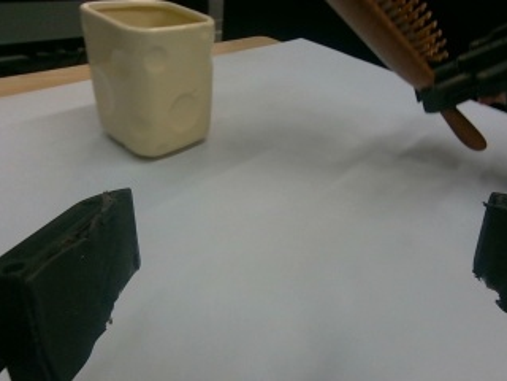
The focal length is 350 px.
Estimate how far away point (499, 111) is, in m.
0.534
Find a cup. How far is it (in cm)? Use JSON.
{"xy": [149, 37], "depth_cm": 23.7}
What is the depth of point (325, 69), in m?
0.570
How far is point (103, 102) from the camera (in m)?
0.293
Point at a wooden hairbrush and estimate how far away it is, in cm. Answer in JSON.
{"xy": [393, 24], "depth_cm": 25.3}
